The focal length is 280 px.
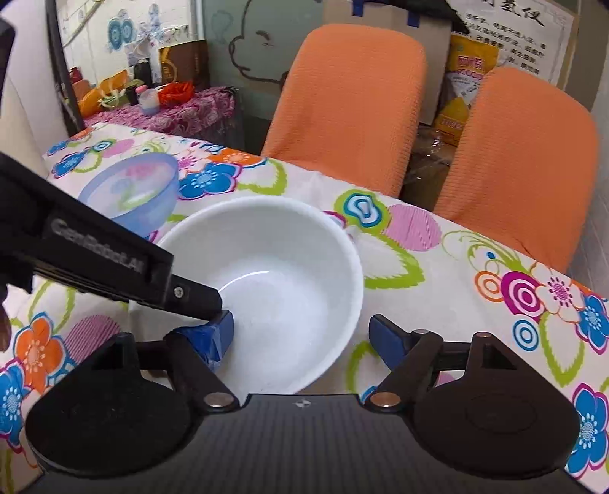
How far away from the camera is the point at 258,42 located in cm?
111.6

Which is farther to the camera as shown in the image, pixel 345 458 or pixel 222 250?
pixel 222 250

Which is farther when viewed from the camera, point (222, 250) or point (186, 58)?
point (186, 58)

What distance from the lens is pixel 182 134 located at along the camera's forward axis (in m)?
1.12

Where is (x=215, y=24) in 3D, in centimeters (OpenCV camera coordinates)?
(-48.3, -120.4, 111.9)

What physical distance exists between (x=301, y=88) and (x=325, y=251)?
64.6 cm

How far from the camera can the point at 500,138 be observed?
476 mm

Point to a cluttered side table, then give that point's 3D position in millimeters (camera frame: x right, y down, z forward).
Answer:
(160, 106), at (-712, -696, 1140)

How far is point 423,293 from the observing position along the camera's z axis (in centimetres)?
18.6

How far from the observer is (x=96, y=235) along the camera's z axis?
0.217 feet

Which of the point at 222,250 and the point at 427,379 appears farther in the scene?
the point at 222,250

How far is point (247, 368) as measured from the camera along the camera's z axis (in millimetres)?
132

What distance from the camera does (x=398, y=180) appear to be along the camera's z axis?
593 mm

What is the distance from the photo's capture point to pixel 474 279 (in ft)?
0.64

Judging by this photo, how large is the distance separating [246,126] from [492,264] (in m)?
1.54

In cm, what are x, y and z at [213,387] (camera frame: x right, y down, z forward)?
(-2.2, 3.4, 6.0)

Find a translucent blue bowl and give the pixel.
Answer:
(133, 189)

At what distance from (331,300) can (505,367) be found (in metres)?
0.09

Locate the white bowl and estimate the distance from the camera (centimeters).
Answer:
[274,266], 16.4 centimeters

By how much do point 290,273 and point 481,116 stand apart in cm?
58.2
